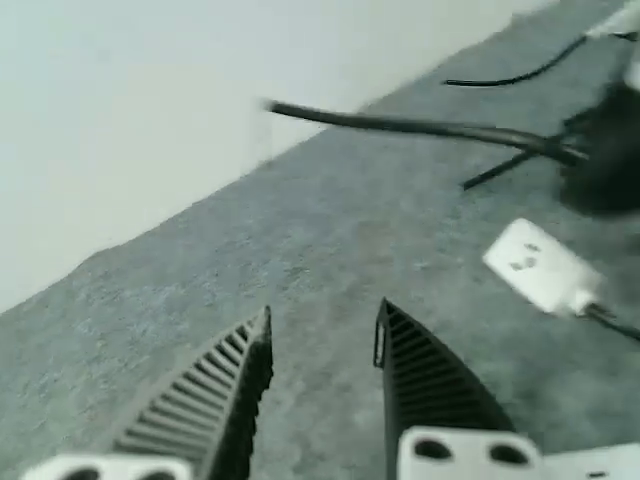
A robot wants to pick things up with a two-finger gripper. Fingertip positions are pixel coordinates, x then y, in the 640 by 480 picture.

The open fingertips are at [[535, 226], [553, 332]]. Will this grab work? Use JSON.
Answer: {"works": true}

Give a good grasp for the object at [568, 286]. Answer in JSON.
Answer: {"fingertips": [[504, 312], [576, 249]]}

